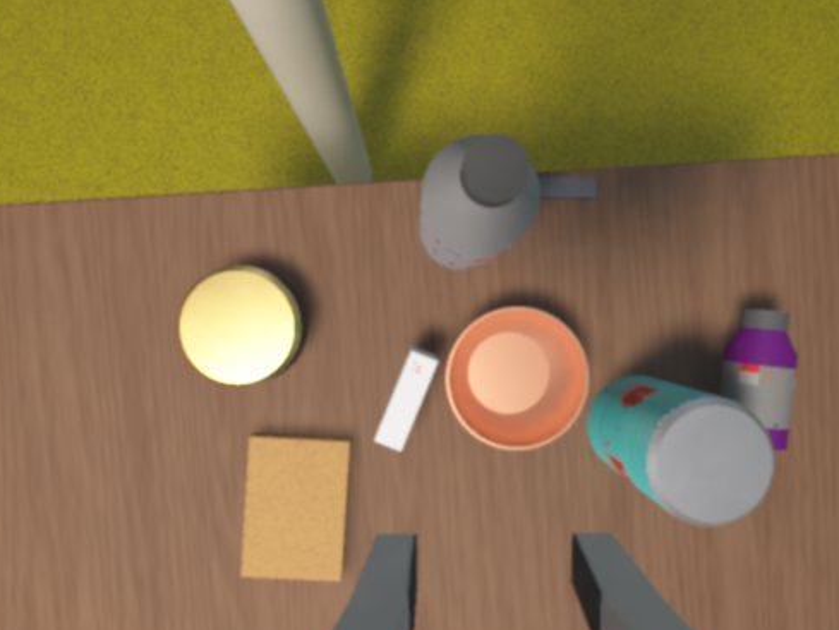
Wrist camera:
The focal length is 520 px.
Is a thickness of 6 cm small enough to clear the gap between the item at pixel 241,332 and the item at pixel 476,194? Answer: Yes.
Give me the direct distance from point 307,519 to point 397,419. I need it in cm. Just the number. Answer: 11
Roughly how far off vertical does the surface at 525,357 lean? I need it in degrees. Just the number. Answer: 90
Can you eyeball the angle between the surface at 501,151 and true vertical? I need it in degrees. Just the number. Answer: 90
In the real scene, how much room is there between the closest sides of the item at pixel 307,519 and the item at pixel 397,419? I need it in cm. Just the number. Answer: 2
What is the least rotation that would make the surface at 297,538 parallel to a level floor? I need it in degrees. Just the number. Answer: 0
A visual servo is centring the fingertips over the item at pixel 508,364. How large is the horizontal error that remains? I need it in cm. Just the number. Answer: 6
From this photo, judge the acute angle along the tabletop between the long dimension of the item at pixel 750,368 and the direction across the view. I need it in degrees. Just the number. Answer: 84
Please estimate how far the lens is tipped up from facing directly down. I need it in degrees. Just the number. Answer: 1
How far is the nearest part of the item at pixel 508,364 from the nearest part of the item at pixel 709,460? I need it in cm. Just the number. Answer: 2
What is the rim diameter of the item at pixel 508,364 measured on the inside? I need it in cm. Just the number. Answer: 10
